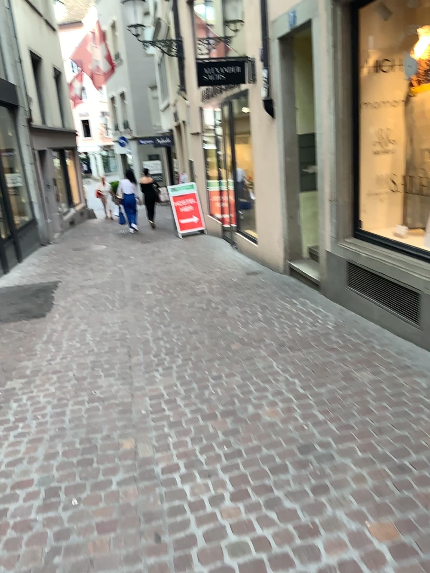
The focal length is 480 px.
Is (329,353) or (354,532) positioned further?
(329,353)

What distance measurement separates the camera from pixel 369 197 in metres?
4.62

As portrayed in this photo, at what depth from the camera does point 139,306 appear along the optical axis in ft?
16.3

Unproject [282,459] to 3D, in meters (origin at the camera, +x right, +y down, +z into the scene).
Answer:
(0.35, 0.91, 2.44)

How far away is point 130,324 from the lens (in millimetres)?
4578

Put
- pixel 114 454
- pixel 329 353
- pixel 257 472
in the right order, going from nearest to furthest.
pixel 257 472 → pixel 114 454 → pixel 329 353

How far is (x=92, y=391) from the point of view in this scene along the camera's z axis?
3.40m

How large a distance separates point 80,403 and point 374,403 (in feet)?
6.23

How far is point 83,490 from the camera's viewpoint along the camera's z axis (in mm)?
2320

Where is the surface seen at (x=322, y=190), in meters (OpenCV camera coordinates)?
(1.04, -0.87, 4.60)

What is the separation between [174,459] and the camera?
99.2 inches

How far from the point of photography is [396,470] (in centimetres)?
225

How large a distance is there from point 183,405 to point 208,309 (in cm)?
179

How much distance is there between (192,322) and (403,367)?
1.94 metres

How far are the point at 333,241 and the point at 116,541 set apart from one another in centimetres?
337

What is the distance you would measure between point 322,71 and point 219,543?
3.80 metres

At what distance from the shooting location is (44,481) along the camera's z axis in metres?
2.41

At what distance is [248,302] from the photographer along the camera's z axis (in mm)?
4852

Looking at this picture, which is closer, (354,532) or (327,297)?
(354,532)

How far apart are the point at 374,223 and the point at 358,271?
0.61m

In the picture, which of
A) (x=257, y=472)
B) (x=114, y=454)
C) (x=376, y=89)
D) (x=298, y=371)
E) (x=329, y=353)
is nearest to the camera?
(x=257, y=472)

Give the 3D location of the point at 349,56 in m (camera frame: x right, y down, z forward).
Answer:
(1.19, -1.98, 4.21)

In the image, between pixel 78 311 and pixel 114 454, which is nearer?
pixel 114 454
